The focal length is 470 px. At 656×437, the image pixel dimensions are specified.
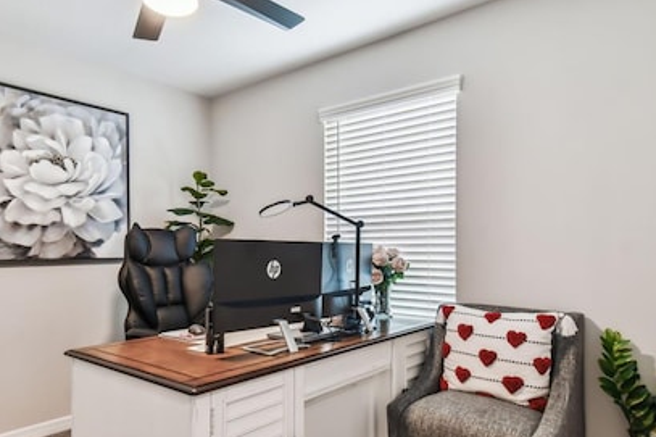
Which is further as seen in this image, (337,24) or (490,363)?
(337,24)

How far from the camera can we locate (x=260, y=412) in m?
1.53

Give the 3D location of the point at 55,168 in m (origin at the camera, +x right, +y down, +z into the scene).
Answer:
(-1.74, -0.32, 2.86)

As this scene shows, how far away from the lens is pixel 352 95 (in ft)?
10.6

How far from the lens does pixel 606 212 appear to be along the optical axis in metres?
2.31

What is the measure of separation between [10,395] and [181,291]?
1.20 metres

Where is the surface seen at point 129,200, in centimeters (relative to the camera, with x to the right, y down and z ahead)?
(-147, -13, 334)

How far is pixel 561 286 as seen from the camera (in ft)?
7.84

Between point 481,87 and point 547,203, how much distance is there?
2.40 feet

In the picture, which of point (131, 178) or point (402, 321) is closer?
point (402, 321)

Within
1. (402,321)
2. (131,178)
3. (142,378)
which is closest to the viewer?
(142,378)

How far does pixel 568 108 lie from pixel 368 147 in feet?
3.78

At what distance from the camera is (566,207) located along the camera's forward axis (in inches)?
94.8

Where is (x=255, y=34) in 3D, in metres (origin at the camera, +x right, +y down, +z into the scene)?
(-0.46, -1.13, 2.95)

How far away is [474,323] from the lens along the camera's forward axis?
2.31m

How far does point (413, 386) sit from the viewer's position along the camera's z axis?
225 centimetres

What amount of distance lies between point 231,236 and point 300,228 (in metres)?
0.73

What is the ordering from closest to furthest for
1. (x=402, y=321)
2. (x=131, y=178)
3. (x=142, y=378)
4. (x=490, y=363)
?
1. (x=142, y=378)
2. (x=490, y=363)
3. (x=402, y=321)
4. (x=131, y=178)

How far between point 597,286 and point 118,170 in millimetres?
2979

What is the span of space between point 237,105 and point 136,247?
5.42 ft

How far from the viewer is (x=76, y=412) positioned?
5.47 feet

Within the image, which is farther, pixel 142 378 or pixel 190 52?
pixel 190 52

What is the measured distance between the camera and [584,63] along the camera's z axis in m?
2.41
